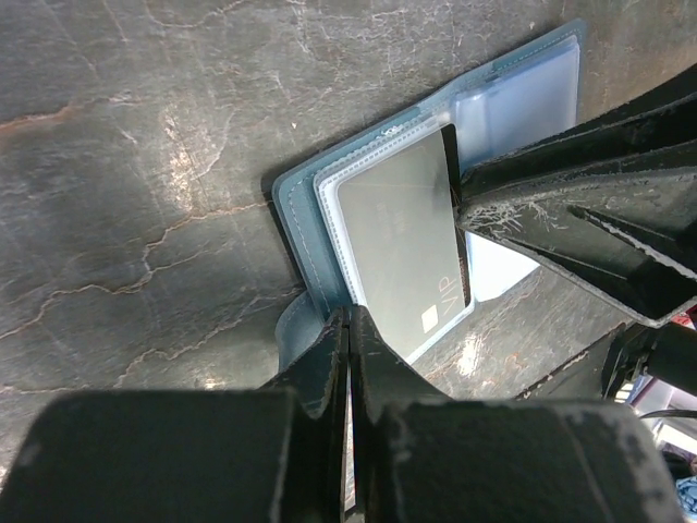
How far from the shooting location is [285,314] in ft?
0.462

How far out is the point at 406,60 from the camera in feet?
0.452

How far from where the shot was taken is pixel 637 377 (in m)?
0.438

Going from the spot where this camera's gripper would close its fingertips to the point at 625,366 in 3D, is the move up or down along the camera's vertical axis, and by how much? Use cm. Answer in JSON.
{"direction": "down", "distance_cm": 8.2}

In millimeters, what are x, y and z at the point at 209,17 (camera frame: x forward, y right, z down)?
(98, -34, -57)

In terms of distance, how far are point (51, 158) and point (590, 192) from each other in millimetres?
144

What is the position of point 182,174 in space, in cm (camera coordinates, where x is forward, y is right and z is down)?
(10.6, -4.3, -2.2)

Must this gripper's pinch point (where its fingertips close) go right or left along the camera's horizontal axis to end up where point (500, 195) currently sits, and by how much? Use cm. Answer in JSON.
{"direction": "right", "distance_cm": 5.1}

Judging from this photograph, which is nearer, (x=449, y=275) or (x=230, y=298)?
(x=230, y=298)

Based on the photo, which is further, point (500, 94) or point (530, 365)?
point (530, 365)

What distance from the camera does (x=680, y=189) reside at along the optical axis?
12.5 centimetres

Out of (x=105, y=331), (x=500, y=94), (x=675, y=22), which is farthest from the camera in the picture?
(x=675, y=22)

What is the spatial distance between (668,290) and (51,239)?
18.5 centimetres

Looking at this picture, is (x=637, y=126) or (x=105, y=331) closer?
(x=105, y=331)

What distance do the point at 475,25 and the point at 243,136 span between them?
97mm

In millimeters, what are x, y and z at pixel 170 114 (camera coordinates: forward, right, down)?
(100, -43, -35)

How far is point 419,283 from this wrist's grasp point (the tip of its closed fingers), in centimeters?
3.3

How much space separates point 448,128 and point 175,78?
89mm

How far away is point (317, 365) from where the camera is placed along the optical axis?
0.093 metres

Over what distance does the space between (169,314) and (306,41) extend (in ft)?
0.272

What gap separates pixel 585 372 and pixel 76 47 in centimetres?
41.1

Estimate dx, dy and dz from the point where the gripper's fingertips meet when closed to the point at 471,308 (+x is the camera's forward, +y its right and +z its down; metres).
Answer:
(0.044, 0.055, 0.001)

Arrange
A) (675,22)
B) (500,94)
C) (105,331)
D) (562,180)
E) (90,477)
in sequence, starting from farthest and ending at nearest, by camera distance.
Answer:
(675,22) → (500,94) → (562,180) → (105,331) → (90,477)

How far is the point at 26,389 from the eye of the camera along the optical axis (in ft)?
0.329

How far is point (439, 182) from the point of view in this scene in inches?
6.02

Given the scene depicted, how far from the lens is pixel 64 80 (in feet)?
0.281

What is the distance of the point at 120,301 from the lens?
107 millimetres
